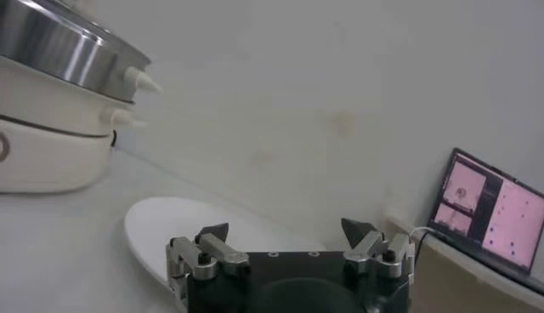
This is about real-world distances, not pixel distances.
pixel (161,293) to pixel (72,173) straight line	21.3 centimeters
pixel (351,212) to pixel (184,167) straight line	47.7 centimeters
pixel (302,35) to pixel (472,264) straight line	63.1 centimeters
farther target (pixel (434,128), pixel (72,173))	pixel (434,128)
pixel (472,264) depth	50.9 centimeters
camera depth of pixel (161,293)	28.9 centimeters
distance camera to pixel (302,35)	72.4 centimeters
